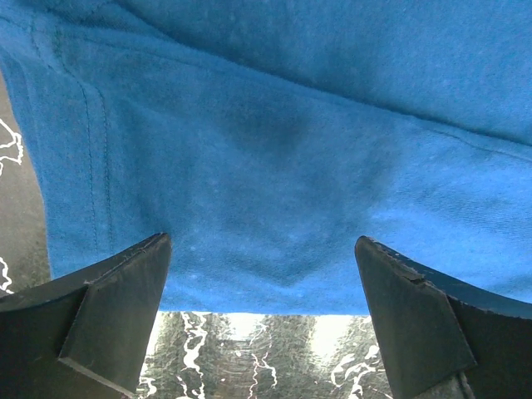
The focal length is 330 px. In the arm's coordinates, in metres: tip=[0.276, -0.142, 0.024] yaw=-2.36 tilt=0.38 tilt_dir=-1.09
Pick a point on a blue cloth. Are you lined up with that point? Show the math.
Blue cloth: at (270, 132)
Spot straight below the gripper: (260, 229)
Gap right in the image ≈ 0.005 m
Gap up in the image ≈ 0.049 m
Image right, in the arm's axes = (cos(yaw), sin(yaw)) = (cos(-2.36), sin(-2.36)) = (-0.710, -0.704)
Image up, in the arm's axes = (-sin(yaw), cos(yaw)) = (0.704, -0.710)
Move = gap right × image right + gap up × image up = 0.005 × (-0.710, -0.704) + 0.049 × (0.704, -0.710) = (0.031, -0.038) m
Goal = tip + move = (0.276, -0.142) + (0.031, -0.038) = (0.307, -0.180) m
Length of the move = √(0.031² + (-0.038)²) = 0.049 m
Lined up (within 0.02 m)? 0.049 ≥ 0.02, so no
